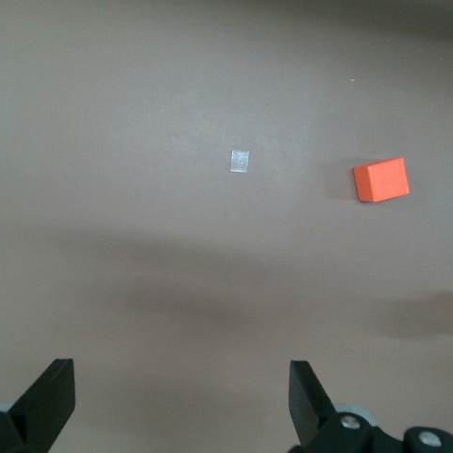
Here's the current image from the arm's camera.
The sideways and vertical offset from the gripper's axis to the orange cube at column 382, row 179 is 0.245 m to the right and 0.101 m up.
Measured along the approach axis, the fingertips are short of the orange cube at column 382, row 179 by 0.330 m.
